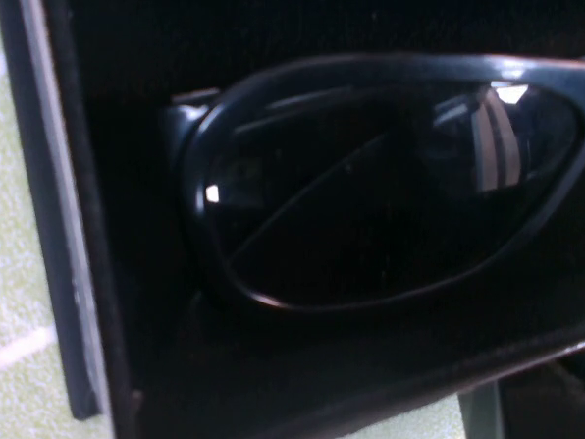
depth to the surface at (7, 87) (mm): 114
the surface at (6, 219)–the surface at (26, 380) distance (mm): 33
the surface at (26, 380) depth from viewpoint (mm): 119
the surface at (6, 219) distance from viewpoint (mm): 116
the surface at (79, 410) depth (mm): 123
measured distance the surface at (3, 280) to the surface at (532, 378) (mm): 96
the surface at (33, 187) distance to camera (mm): 116
